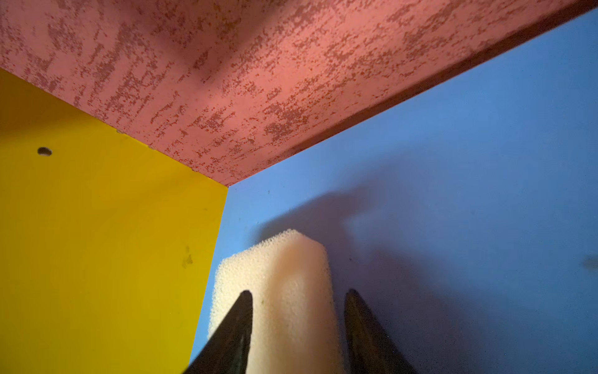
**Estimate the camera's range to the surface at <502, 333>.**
About 68 mm from the camera.

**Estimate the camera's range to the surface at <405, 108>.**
About 126 mm from the camera.

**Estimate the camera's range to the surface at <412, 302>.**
About 87 mm from the camera.

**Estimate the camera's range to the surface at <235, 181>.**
About 422 mm from the camera.

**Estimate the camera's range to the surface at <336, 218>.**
About 126 mm from the camera.

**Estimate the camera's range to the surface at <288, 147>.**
About 327 mm from the camera.

